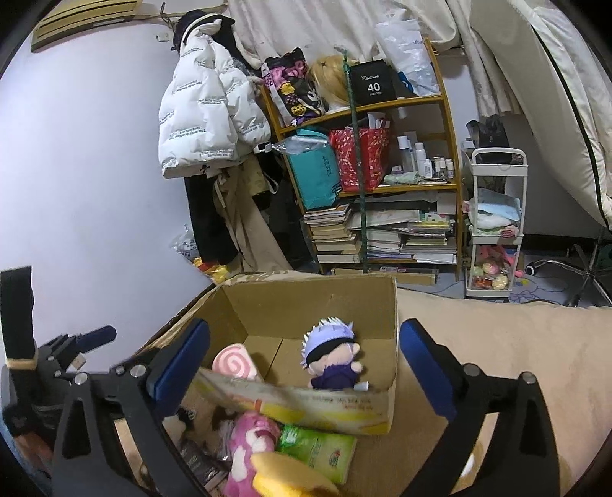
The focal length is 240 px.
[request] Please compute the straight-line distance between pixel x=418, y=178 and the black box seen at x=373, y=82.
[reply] approximately 39.7 cm
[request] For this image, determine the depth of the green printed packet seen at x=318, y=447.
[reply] approximately 16.7 cm
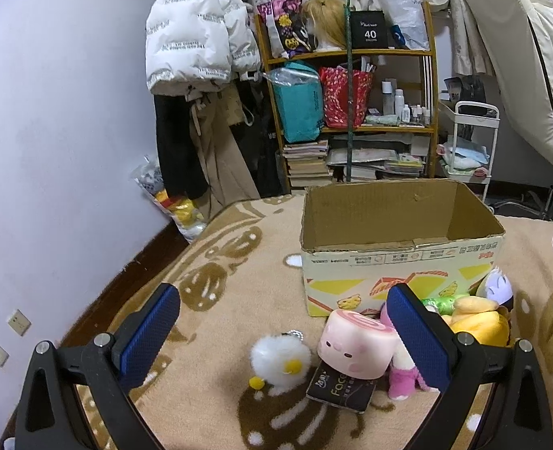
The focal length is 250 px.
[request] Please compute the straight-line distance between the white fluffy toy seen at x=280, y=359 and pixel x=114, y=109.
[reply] approximately 114.6 cm
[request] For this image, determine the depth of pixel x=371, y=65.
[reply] approximately 78.7 cm
